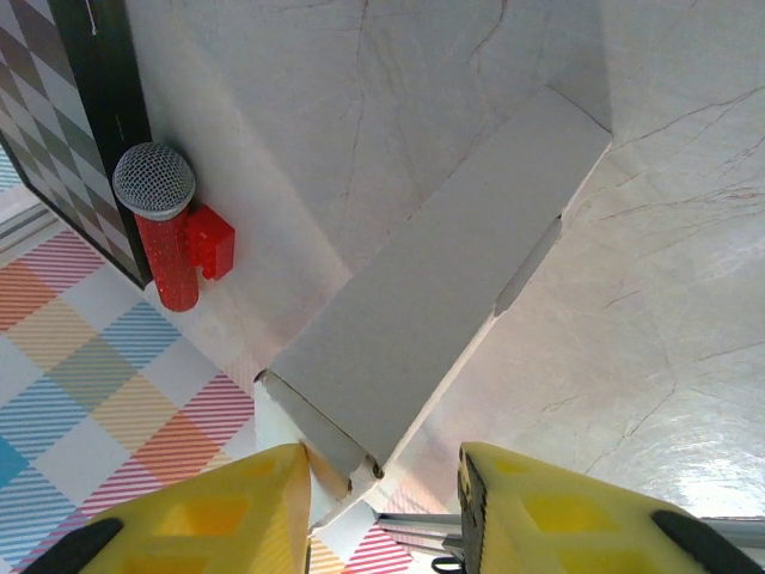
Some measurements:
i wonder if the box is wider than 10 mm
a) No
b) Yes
b)
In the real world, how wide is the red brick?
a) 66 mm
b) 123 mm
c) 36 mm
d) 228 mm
c)
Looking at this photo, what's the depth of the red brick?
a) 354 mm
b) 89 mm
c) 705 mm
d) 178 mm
a)
